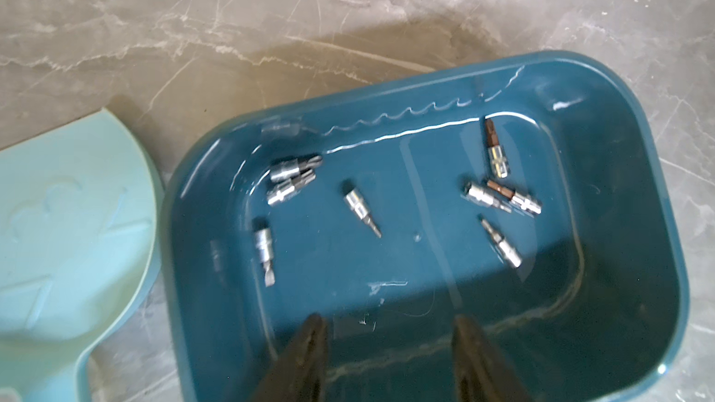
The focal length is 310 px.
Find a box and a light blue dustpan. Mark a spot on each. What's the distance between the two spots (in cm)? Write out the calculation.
Box: at (611, 320), depth ≈ 18.3 cm
Light blue dustpan: at (36, 243), depth ≈ 19.4 cm
Difference in the image plane ≈ 35.7 cm
Depth difference = 19.4 − 18.3 = 1.1 cm
Distance = √(difference in the image plane² + depth difference²) = √(35.7² + 1.1²) = 35.7 cm
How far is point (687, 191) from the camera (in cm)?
23.3
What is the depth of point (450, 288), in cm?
21.1
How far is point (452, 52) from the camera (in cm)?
22.8
